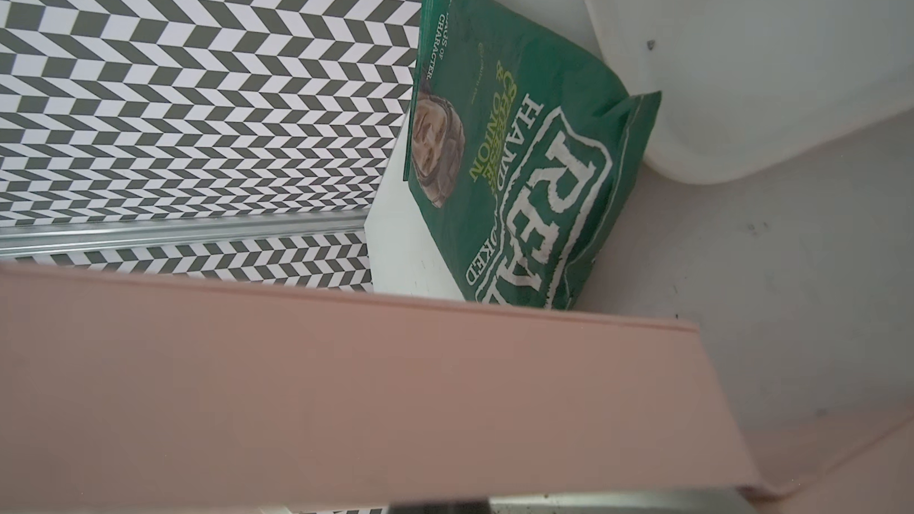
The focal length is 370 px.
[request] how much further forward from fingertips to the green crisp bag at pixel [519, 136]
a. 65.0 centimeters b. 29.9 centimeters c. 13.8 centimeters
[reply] c
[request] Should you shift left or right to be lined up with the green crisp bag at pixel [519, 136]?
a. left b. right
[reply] b
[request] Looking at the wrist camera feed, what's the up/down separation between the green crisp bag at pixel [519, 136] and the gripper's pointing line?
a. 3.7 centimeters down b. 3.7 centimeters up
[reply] b
